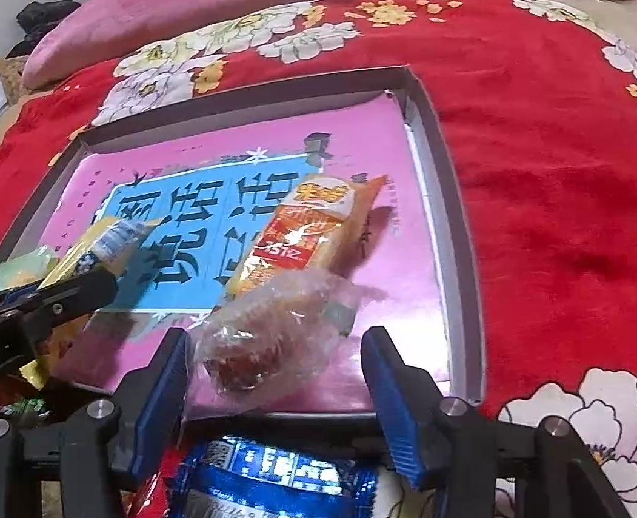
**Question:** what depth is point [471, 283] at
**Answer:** Approx. 5.2 in.

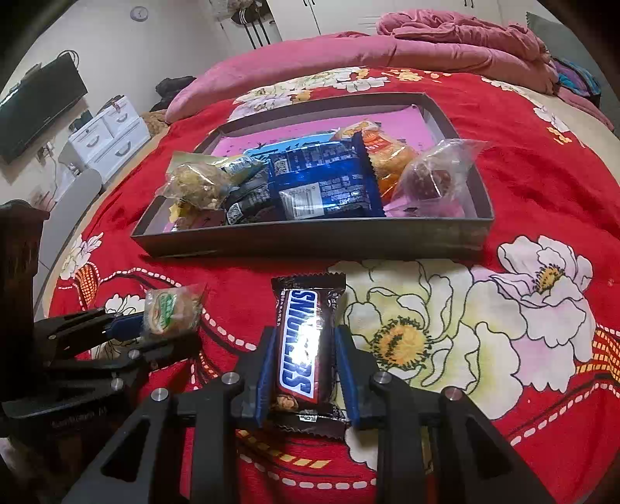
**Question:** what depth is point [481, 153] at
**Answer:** Approx. 6.3 in.

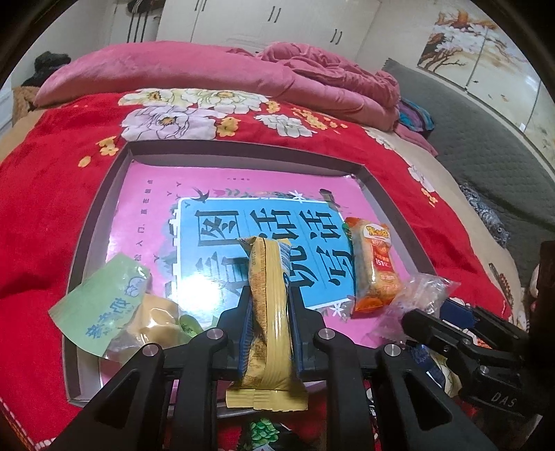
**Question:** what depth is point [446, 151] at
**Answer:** Approx. 40.9 in.

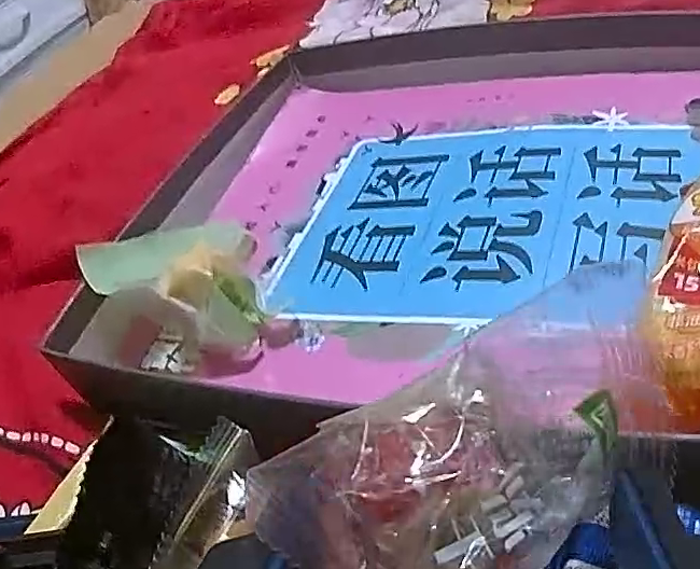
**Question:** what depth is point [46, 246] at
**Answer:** Approx. 14.3 in.

